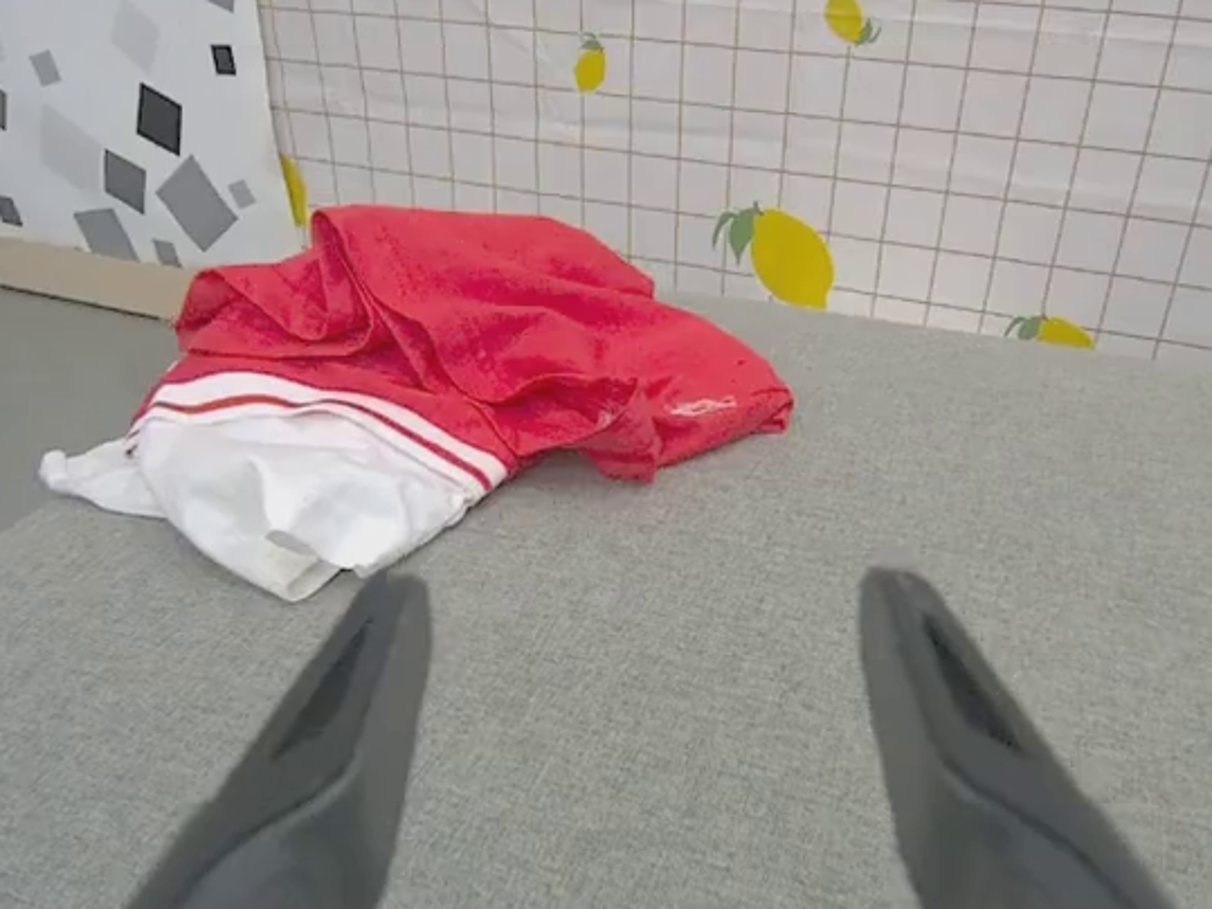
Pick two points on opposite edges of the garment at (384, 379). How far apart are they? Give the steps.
Actual size: about 23.4 cm
Edge pixels: (56, 492), (650, 289)
Apparent size = sqrt((650 - 56)^2 + (492 - 289)^2) = 628 px
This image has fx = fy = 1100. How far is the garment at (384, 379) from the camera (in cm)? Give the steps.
Distance = focal length * actual size / apparent size = 1100 * 23.4 / 628 = 41.0 cm
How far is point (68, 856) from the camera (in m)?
0.255
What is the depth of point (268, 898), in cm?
7.3
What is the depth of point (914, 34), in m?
0.883
